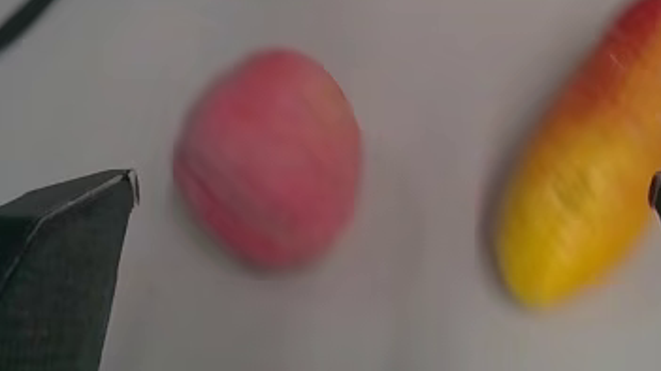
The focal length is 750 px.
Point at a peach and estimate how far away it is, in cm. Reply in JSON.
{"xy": [268, 153], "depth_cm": 21.9}
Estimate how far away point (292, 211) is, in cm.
22.2
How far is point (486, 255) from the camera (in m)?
0.25
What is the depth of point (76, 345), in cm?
8.0
